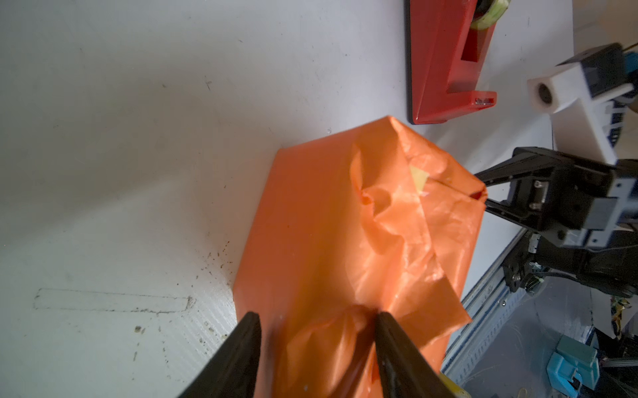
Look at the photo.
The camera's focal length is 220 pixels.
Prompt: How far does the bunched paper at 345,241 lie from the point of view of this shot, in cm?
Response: 8.1 centimeters or so.

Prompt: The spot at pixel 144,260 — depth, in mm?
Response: 161 millimeters, roughly.

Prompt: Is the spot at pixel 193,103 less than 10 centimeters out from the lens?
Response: No

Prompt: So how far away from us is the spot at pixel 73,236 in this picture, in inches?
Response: Around 5.6 inches.

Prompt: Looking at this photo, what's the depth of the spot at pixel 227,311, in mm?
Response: 192 millimeters from the camera.

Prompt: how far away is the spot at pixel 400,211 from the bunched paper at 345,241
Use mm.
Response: About 25 millimeters, straight-line.

